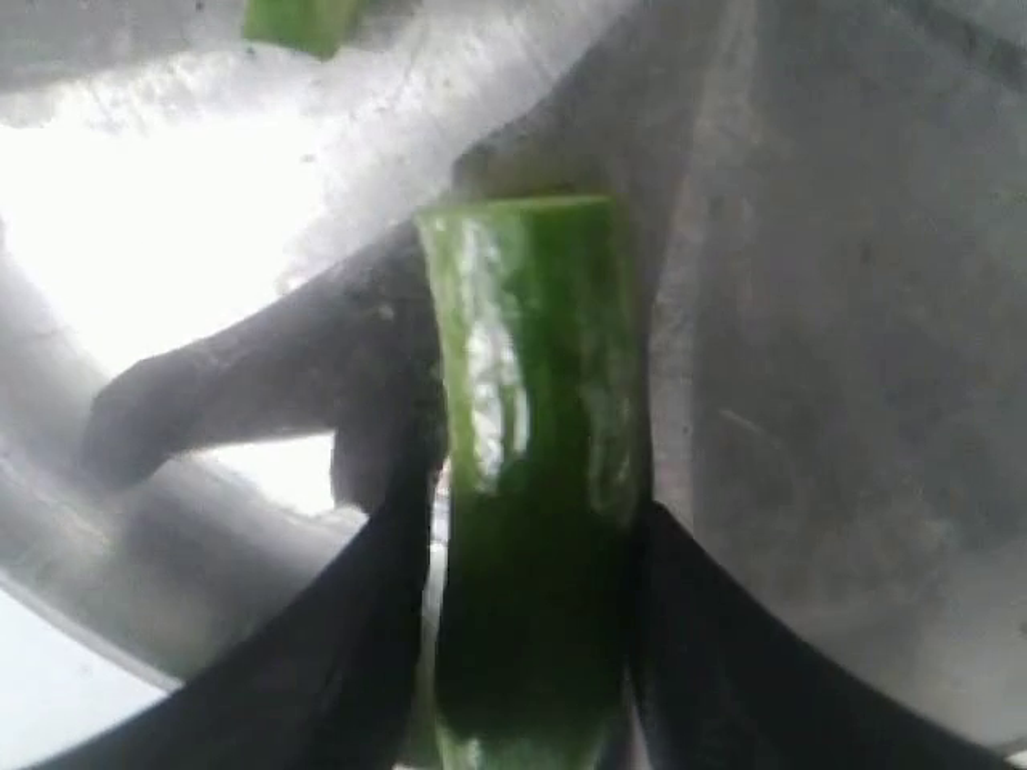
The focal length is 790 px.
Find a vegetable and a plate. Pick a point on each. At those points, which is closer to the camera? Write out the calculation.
Vegetable: at (530, 355), depth ~ 9.1 cm
Plate: at (851, 321), depth ~ 11.3 cm
Comparison: 9.1 < 11.3
Closer: vegetable
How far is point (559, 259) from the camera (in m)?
0.09
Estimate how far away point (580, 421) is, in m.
0.09
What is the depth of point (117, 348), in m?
0.11
